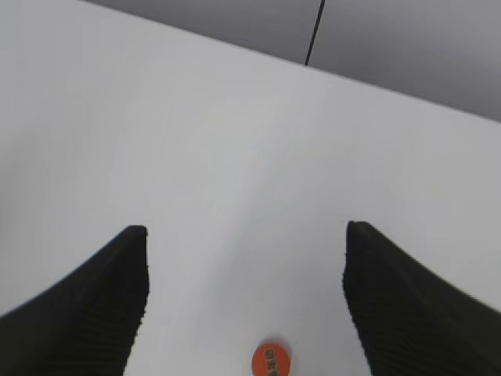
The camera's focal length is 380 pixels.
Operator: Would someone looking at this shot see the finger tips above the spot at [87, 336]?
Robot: Yes.
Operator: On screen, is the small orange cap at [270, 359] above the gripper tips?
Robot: No.
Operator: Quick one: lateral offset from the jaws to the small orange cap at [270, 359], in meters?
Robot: It's 0.018 meters right.
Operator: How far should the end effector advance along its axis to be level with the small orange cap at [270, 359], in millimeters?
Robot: 113 millimeters from the fingertips.
